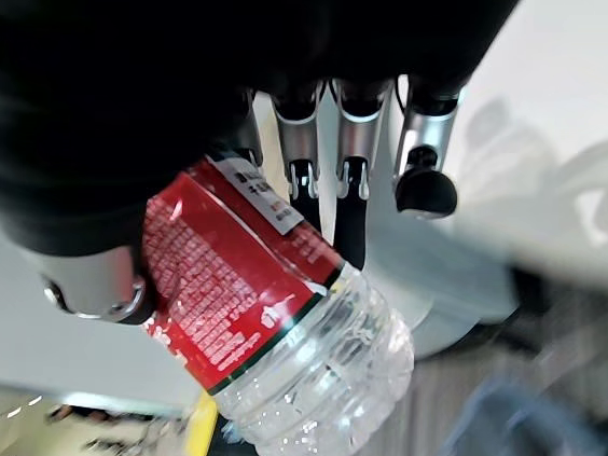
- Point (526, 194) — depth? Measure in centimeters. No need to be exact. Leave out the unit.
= 27
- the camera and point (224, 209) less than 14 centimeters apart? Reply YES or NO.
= YES
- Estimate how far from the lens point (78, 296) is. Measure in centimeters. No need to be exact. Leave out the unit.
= 8
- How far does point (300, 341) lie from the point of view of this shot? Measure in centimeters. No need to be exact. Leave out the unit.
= 10
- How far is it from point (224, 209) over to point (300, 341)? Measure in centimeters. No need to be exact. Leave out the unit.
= 5
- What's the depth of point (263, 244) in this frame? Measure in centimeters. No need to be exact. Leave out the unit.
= 10
